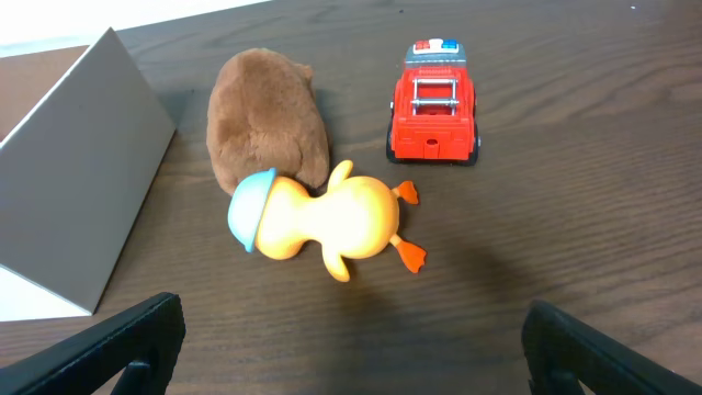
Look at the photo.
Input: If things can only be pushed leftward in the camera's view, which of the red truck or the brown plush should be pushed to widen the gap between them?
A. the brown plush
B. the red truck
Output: A.
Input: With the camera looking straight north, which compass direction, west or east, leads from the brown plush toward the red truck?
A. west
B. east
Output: B.
